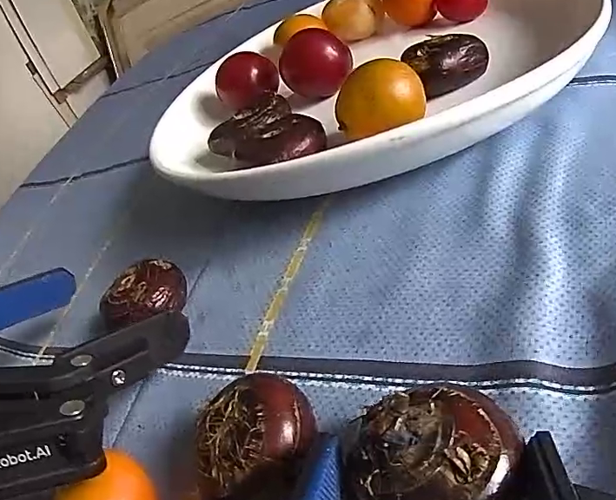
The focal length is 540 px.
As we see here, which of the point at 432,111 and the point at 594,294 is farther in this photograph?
the point at 432,111

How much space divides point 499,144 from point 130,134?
346 mm

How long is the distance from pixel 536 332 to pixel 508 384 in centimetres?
1.8

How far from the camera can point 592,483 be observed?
0.10 m

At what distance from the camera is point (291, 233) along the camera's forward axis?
22.9 centimetres

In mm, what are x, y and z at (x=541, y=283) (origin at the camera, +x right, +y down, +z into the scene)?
(69, 9, 149)

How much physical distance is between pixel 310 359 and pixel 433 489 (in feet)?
0.26

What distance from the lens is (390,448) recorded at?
107 mm

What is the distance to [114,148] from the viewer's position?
45.1cm

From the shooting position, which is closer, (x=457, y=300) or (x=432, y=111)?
(x=457, y=300)

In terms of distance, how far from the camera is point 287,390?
0.14 meters

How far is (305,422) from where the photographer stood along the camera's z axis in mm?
138

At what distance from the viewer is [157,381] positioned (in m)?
0.20

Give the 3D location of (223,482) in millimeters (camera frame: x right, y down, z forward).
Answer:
(-25, 60, 131)

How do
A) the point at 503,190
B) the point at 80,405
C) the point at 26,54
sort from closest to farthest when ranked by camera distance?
1. the point at 80,405
2. the point at 503,190
3. the point at 26,54

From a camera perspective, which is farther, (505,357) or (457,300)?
(457,300)

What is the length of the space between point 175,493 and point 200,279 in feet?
0.33

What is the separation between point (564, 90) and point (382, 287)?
0.441ft

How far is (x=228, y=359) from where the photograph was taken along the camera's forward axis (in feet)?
0.63

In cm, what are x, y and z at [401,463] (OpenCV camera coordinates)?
(1.8, 4.4, 10.3)

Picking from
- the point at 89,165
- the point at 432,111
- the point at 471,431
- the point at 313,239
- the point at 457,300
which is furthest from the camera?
the point at 89,165

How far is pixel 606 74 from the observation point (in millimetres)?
219

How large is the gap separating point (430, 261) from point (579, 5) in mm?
170
